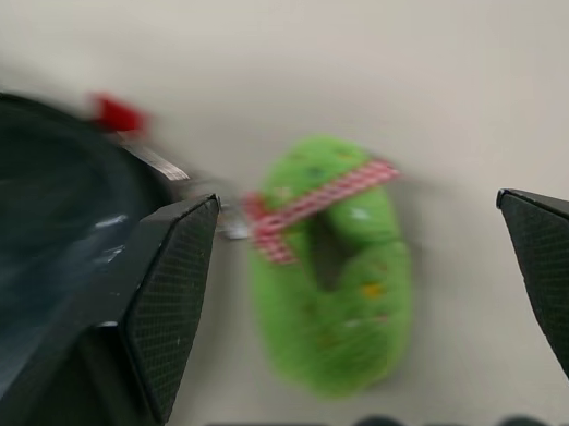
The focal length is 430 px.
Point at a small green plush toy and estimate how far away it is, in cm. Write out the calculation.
Pixel: (311, 330)
Endpoints: (323, 136), (338, 396)
Size in pixels = sqrt((338 - 323)**2 + (396 - 136)**2) = 260 px
Real size ~ 8.5 cm
Distance from the camera = focal length * real size / size in pixels = 430 * 8.5 / 260 = 14.1 cm
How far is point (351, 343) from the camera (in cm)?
12.7
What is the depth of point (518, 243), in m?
0.097
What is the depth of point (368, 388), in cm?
13.0
